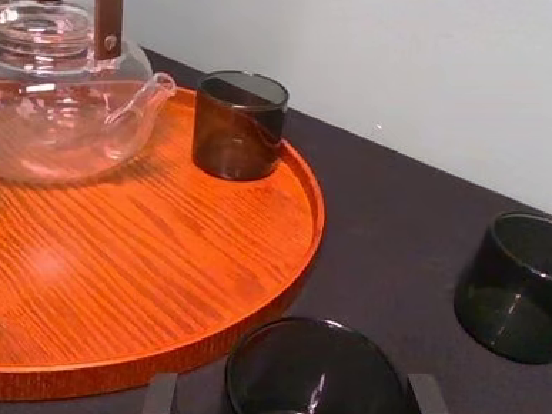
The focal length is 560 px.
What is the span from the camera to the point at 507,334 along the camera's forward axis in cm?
30.3

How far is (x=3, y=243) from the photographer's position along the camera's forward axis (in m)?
0.31

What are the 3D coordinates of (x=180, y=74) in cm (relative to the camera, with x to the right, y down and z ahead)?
(-10.1, -13.9, 59.4)

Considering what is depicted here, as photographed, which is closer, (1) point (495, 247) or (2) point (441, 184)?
(1) point (495, 247)

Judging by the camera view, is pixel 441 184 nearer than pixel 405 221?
No

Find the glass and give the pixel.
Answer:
(314,404)

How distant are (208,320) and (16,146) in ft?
0.54

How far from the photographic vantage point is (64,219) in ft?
1.12

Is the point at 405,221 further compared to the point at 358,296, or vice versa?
the point at 405,221

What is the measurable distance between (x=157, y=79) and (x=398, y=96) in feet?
0.83

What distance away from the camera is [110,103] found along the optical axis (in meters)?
0.35

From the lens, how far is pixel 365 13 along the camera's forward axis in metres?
0.50

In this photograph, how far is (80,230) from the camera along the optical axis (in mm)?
335

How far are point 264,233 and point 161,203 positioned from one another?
72mm

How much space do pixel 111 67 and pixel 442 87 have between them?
280 millimetres

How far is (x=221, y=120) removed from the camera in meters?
0.39

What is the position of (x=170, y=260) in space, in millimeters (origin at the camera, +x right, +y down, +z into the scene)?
(-61, 31, 325)

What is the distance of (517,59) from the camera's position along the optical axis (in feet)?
1.46
